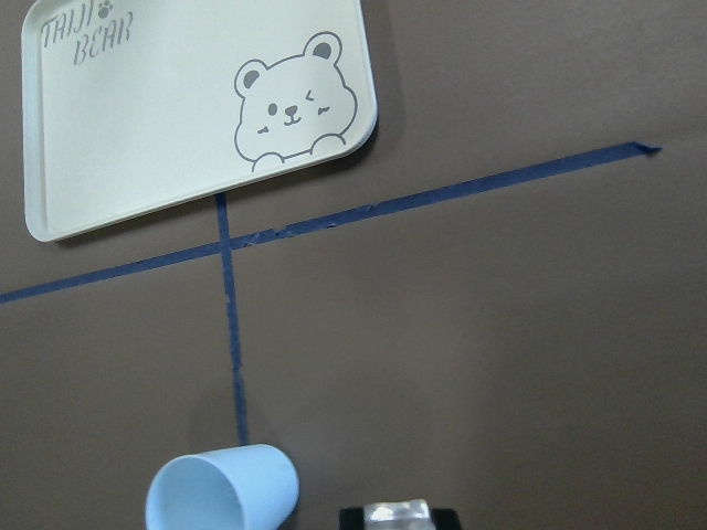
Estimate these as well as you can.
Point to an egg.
I'd need a view that shows the egg, and this one doesn't.
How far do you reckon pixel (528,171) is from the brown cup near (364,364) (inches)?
I'd need a view that shows the brown cup, and this one doesn't.
How distant is pixel (331,242) from pixel (359,325) (inches)?
The estimated distance from pixel (331,242) to pixel (359,325) is 2.6 inches.
From where this photo was taken, how far away is the cup (inches)?
The cup lies at roughly 14.7 inches from the camera.
